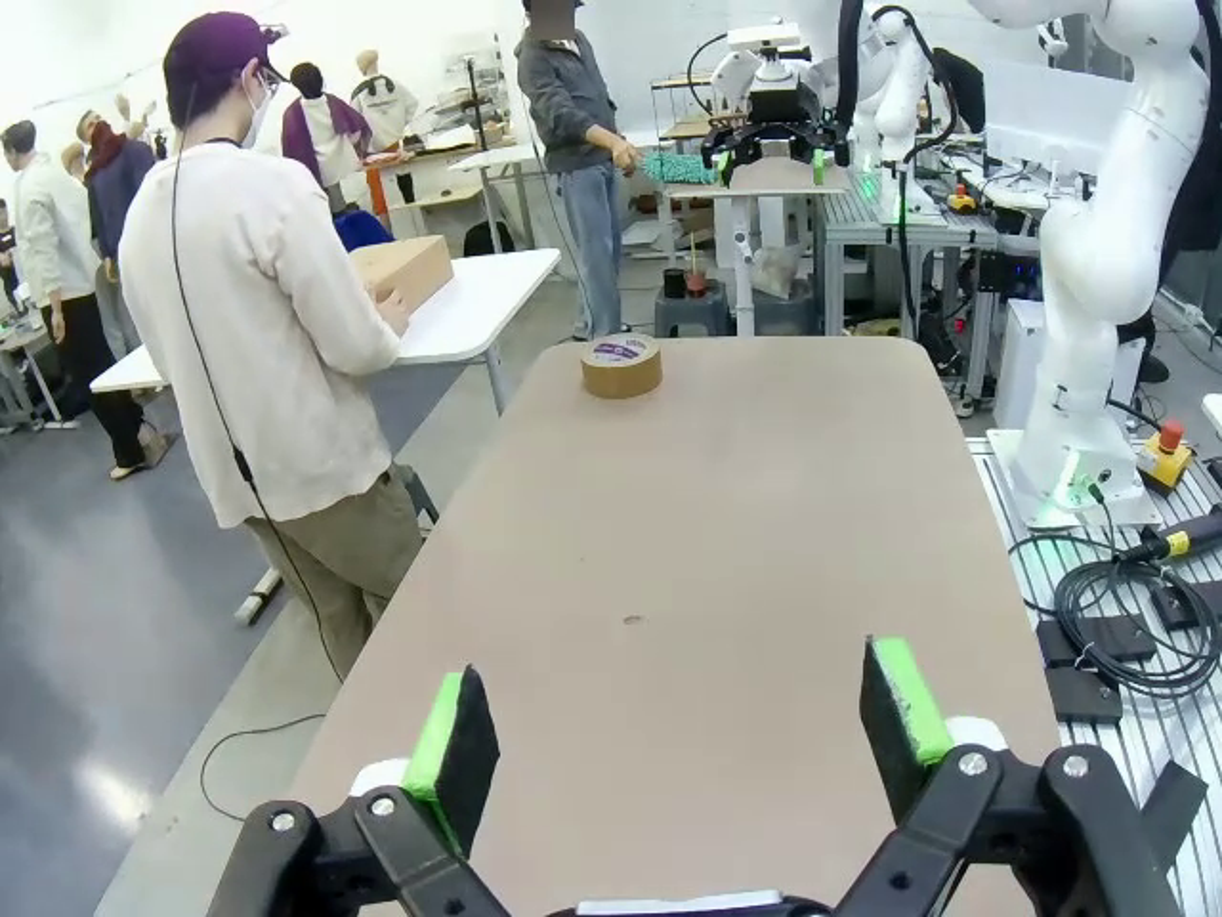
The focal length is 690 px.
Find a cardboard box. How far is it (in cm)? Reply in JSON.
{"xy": [403, 274], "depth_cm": 135.5}
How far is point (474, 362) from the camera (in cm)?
325.8
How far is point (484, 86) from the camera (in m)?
4.537
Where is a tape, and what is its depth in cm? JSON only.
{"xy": [625, 365], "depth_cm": 90.9}
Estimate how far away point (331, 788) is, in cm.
47.4
